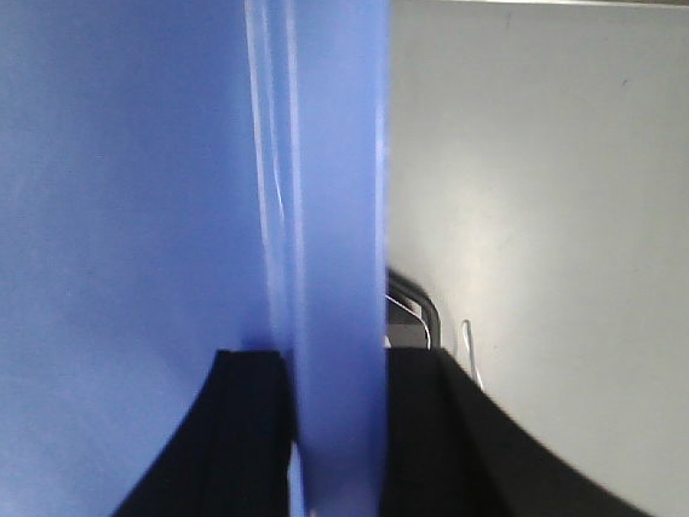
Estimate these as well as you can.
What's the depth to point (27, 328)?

The range from the camera to point (27, 328) is 16.4cm.

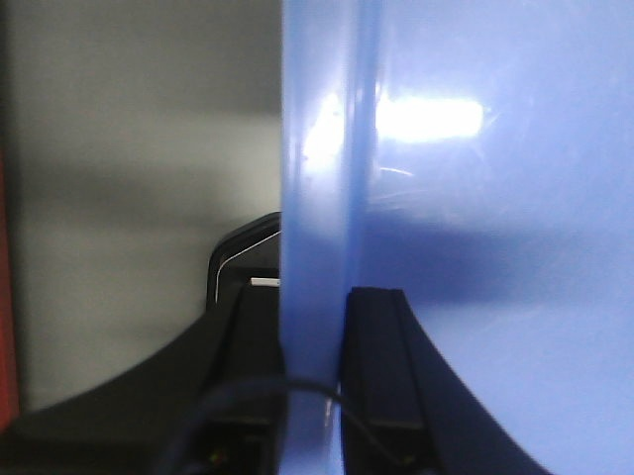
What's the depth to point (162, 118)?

The range from the camera to point (162, 118) is 92.3cm.

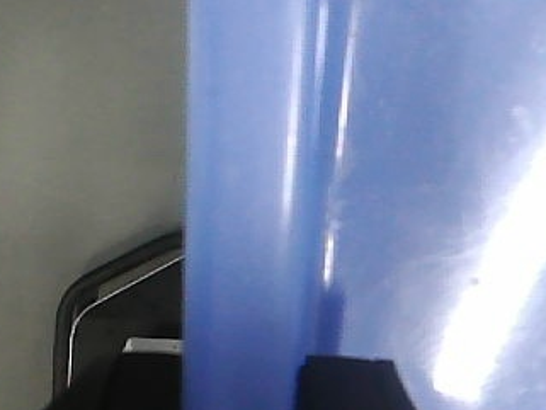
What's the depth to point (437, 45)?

The range from the camera to point (437, 45) is 13.2cm.

